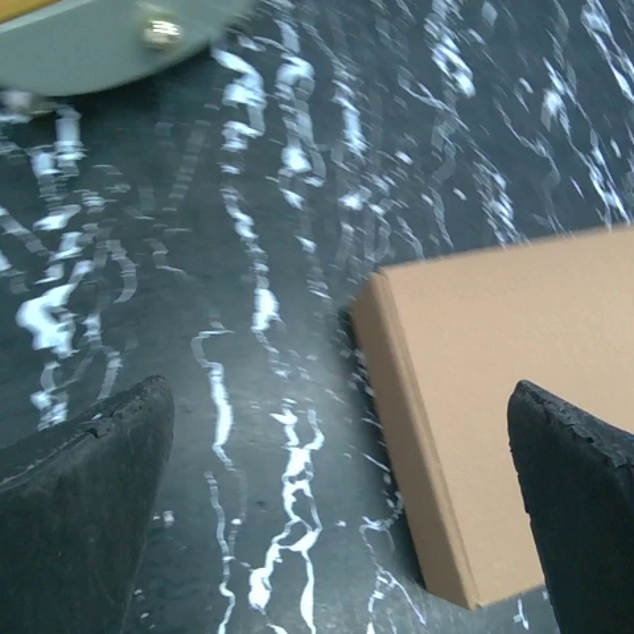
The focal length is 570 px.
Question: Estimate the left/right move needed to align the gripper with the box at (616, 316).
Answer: My estimate is 6.5 in right.

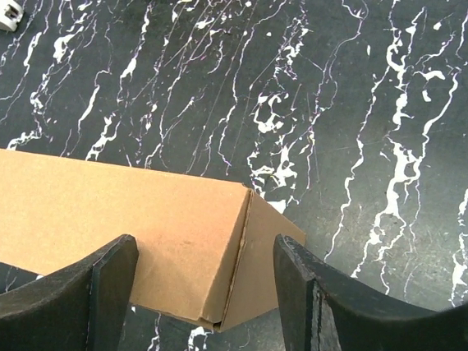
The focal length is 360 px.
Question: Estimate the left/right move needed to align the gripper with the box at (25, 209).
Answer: My estimate is 3.6 in left.

